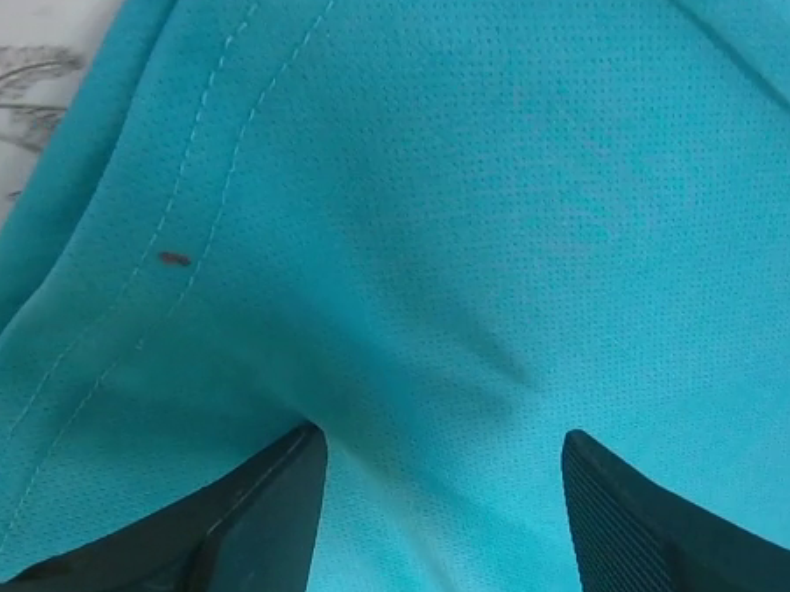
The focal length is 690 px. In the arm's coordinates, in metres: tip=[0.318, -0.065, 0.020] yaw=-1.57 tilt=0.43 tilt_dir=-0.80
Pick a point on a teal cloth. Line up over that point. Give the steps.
Teal cloth: pixel (661, 193)
Going straight down, the gripper lands at: (434, 435)
Gap right in the picture: about 0.049 m
Gap up in the picture: about 0.049 m
Picture right, in the arm's axes = (cos(yaw), sin(yaw)) = (cos(-1.57), sin(-1.57)) = (0.001, -1.000)
Picture up, in the arm's axes = (-sin(yaw), cos(yaw)) = (1.000, 0.001)
Move = gap right * picture right + gap up * picture up = 0.049 * (0.001, -1.000) + 0.049 * (1.000, 0.001) = (0.049, -0.049) m
Target = tip + move = (0.318, -0.065) + (0.049, -0.049) = (0.367, -0.114) m
Length of the move = sqrt(0.049^2 + (-0.049)^2) = 0.069 m
Already lined up (within 0.02 m)? 0.069 >= 0.02, so no
